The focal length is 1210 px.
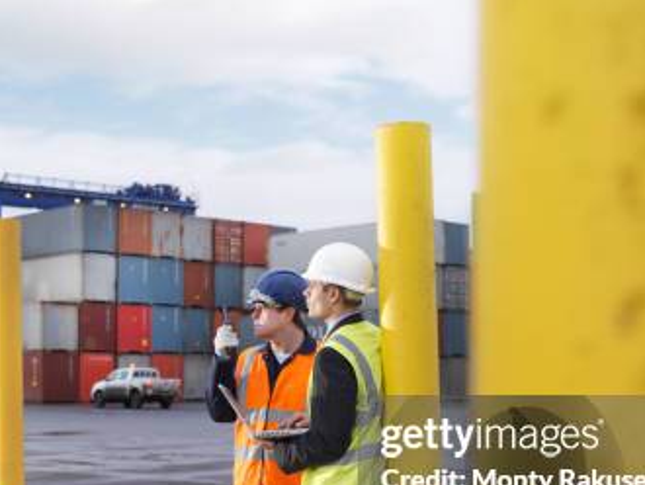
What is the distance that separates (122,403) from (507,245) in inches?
1783

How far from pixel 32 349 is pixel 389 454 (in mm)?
48749

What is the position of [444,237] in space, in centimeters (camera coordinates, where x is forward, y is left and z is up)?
(5167, -517, 19)

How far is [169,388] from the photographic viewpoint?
4279cm

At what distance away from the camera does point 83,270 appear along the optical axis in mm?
52221

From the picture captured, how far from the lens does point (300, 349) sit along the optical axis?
4.47 m

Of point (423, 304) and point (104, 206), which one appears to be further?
point (104, 206)

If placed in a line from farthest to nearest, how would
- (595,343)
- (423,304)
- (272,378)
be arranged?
1. (272,378)
2. (423,304)
3. (595,343)

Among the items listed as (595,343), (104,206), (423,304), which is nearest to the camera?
(595,343)

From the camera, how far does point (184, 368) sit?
55707 mm

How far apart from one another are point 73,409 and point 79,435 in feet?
56.4

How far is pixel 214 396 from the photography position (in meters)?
4.67

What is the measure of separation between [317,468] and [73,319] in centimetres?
4872

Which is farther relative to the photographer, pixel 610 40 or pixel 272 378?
pixel 272 378

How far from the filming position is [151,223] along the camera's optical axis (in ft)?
181

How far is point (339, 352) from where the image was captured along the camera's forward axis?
12.4 ft

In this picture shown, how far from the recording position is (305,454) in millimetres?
3808

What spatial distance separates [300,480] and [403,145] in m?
1.51

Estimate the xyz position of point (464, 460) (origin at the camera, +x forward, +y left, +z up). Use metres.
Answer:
(1.56, -0.18, -0.28)

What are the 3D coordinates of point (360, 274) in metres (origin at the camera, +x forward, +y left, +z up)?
(4.04, -0.13, -0.11)

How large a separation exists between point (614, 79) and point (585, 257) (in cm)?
13

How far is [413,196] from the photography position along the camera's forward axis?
357 cm
